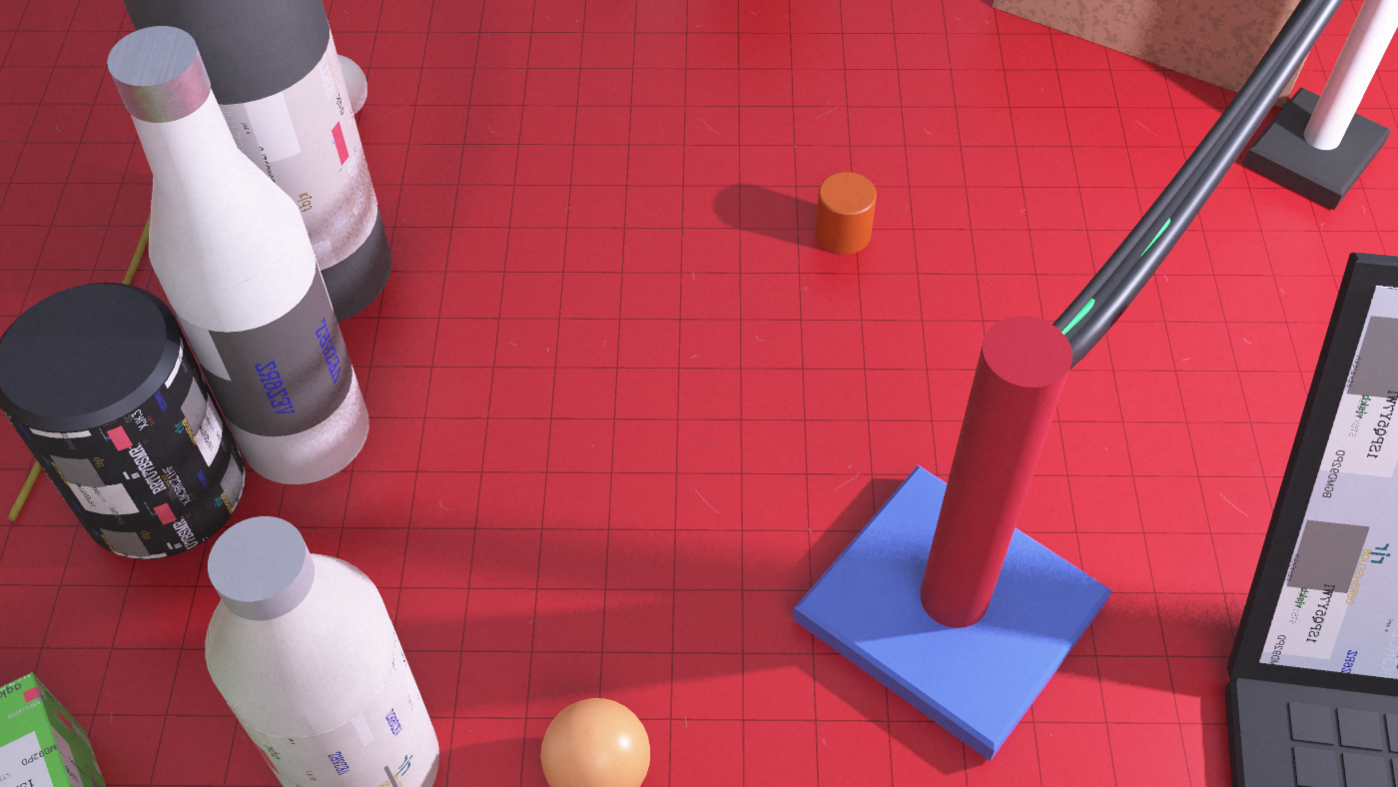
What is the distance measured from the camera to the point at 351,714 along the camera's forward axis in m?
0.496

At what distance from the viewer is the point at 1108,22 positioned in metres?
0.824

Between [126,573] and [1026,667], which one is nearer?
[1026,667]

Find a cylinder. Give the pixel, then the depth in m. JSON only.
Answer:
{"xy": [845, 213], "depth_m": 0.724}

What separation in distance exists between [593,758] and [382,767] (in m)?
0.078

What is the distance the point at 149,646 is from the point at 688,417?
0.847 ft

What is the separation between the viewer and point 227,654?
47.6cm

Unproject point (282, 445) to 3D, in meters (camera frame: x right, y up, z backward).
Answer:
(-0.184, -0.023, -0.646)

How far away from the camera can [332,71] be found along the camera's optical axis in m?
0.630

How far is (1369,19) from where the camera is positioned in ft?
2.305

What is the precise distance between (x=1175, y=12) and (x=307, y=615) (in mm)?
578

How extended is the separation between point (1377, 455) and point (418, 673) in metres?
0.389

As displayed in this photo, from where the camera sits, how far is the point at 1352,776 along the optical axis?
577 mm

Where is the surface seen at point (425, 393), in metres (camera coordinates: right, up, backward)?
(-0.131, 0.000, -0.701)

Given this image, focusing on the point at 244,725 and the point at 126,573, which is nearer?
the point at 244,725

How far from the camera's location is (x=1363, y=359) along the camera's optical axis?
0.526 m

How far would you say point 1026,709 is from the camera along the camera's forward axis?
0.598 m

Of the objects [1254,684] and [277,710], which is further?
[1254,684]
